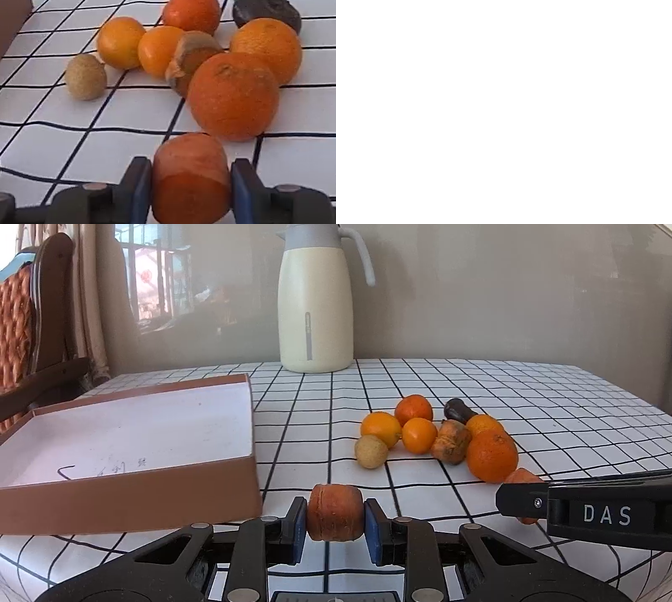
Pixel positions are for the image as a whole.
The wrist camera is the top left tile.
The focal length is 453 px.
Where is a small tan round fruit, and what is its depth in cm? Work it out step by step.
Position in the image: (84, 76)
Opposite edges: (84, 54), (86, 101)
Apparent size = sqrt((86 - 84)**2 + (101 - 54)**2) = 47 px
Physical size ~ 2.8 cm
Depth = focal length * physical size / apparent size = 453 * 2.8 / 47 = 27.0 cm
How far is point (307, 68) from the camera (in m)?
0.254
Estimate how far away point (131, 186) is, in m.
0.110
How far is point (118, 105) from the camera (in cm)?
25.9
